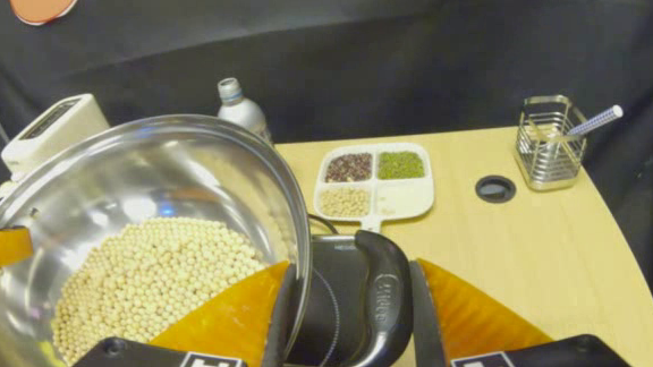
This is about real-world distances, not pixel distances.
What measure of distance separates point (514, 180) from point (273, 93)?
488 millimetres

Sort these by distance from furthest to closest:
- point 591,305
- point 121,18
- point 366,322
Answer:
point 121,18, point 591,305, point 366,322

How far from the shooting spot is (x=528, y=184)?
1.424ft

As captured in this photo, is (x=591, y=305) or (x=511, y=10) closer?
(x=591, y=305)

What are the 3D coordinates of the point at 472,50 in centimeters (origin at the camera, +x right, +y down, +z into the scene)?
(26.6, -26.6, 58.2)

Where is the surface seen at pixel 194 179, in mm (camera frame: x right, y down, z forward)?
(-93, -1, 248)

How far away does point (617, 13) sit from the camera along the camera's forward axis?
0.445m

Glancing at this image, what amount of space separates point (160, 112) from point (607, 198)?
1153mm

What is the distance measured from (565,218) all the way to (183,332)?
44.2 cm

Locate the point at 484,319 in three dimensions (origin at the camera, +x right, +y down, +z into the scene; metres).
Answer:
(0.046, 0.048, 0.095)

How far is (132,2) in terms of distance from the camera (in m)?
0.586

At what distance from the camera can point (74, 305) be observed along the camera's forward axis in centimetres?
20.4

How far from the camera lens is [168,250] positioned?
0.234 metres

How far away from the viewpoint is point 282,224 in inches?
7.72

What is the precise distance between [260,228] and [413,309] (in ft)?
0.427

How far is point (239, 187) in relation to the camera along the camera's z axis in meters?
0.227

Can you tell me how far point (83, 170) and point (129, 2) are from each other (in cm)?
56.4

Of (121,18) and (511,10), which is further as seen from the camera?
(121,18)

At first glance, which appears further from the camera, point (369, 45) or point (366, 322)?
point (369, 45)

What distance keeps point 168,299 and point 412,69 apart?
0.595m

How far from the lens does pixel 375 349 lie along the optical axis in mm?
113

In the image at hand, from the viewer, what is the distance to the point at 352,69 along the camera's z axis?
0.651 metres

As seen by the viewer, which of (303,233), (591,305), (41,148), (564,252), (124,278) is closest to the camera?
(303,233)
